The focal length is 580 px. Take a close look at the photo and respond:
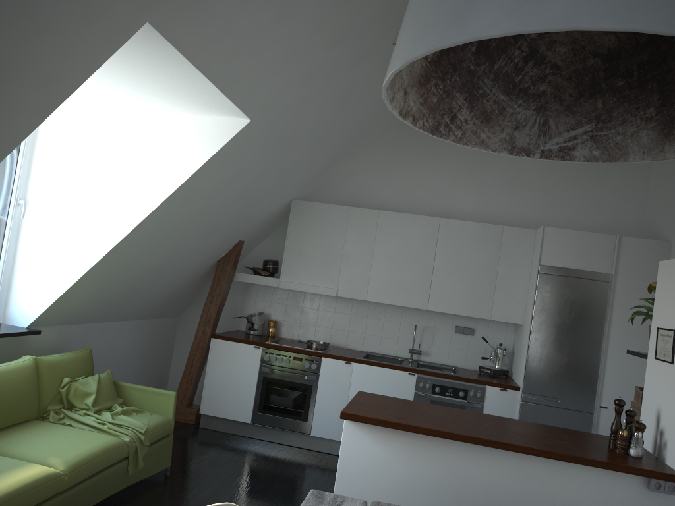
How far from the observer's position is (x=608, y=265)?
5.11m

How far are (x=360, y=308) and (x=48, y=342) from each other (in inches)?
119

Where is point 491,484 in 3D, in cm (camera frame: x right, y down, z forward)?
(79, 118, 298)

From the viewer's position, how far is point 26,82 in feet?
7.69

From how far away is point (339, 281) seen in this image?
579 centimetres

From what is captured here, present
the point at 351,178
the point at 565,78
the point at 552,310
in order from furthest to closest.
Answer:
1. the point at 351,178
2. the point at 552,310
3. the point at 565,78

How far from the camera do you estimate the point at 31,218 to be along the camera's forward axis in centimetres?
417

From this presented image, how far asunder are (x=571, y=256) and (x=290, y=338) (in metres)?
2.96

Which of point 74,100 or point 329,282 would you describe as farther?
point 329,282

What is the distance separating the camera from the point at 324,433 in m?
5.42

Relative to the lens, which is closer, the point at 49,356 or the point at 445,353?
the point at 49,356

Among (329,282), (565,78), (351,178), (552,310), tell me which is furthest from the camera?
(351,178)

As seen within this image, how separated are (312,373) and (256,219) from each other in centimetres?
157

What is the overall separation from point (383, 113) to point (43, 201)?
10.4ft

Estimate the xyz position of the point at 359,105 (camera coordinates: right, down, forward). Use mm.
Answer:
(194, -1295, 5137)

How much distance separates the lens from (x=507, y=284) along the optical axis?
552 cm

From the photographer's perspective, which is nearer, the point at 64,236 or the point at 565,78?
the point at 565,78

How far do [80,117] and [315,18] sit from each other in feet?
6.19

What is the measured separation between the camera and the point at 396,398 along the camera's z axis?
370cm

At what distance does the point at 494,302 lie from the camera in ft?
18.1

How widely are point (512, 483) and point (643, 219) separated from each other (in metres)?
3.85

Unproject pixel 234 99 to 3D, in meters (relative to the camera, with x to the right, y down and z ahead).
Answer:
(-0.63, -0.94, 3.57)

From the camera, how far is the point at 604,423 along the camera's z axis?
5022 mm
